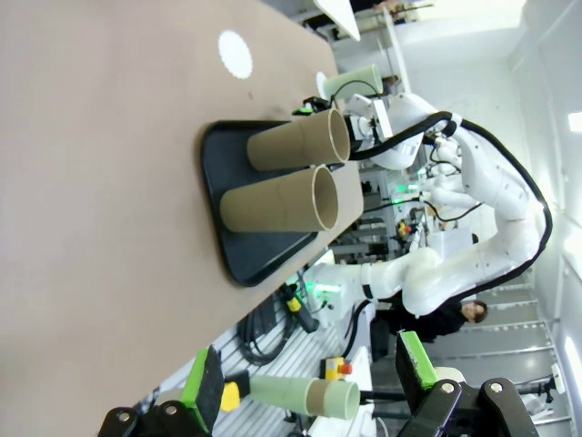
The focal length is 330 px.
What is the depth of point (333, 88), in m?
0.899
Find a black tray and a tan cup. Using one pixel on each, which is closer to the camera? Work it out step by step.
Black tray: at (253, 257), depth ≈ 54.5 cm
Tan cup: at (296, 202), depth ≈ 40.6 cm
Compare the depths: 40.6 < 54.5
Answer: tan cup
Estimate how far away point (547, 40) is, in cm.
245.0
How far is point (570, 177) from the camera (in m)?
2.708
